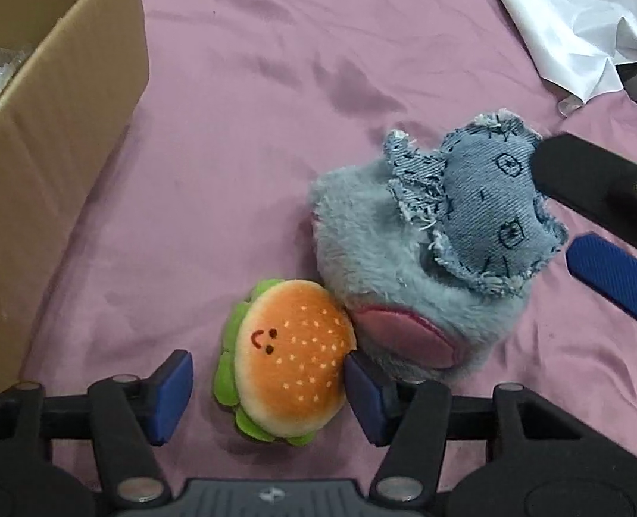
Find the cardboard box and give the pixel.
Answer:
(49, 190)

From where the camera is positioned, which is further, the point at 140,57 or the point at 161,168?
the point at 161,168

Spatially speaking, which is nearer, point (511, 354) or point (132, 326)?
point (132, 326)

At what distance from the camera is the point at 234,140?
0.658 ft

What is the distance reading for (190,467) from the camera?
0.471 feet

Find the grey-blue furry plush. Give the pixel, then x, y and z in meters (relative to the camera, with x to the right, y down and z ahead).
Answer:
(418,285), at (0.032, 0.009, 0.137)

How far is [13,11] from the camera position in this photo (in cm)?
13.4

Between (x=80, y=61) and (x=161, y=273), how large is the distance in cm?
8.9

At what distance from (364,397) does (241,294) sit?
0.08 meters

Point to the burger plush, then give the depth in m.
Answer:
[287,381], 0.138 m

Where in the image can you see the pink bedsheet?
[275,53]

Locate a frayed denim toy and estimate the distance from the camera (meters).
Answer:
[484,208], 0.134 meters

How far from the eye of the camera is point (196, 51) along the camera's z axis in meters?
0.21

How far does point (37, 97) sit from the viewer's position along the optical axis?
0.305 feet

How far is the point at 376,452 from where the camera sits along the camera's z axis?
164 mm

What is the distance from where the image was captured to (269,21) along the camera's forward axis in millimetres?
233

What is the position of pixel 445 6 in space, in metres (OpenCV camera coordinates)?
(0.113, -0.212, 0.323)

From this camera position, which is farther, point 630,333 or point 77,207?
point 630,333

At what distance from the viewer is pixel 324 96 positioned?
226mm

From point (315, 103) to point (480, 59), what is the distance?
0.546ft

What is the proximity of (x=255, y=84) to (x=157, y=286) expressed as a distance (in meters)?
0.12

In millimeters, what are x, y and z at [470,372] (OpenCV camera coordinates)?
(63, 46, 171)
